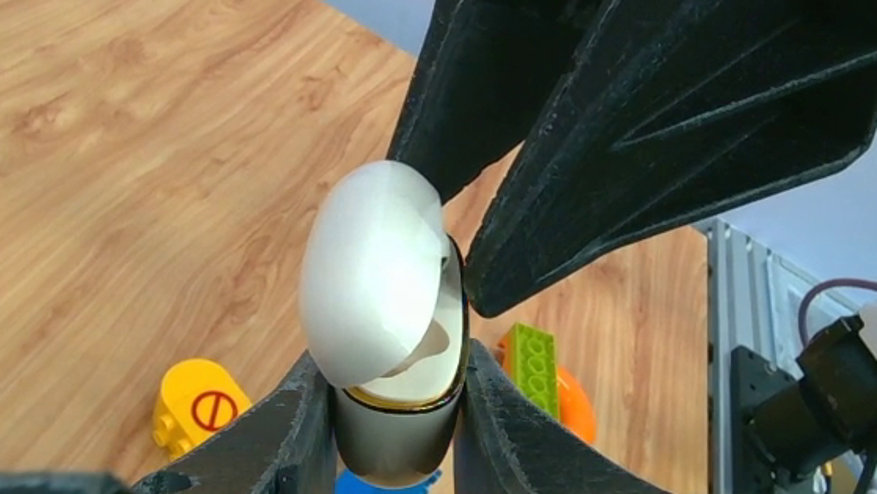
### Which is nearer to us in this shot, the yellow block near (x=201, y=401) or the white earbud near (x=382, y=291)?
white earbud

### Calculate the distance from the yellow block near (x=201, y=401) to the white earbud near (x=382, y=291). Measure in inches. Just the number.
11.0

